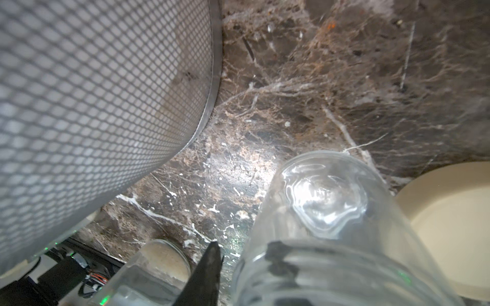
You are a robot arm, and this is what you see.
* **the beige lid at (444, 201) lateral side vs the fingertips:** Right.
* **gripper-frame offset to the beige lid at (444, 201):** 114 mm to the right, 21 mm up and 14 mm forward.
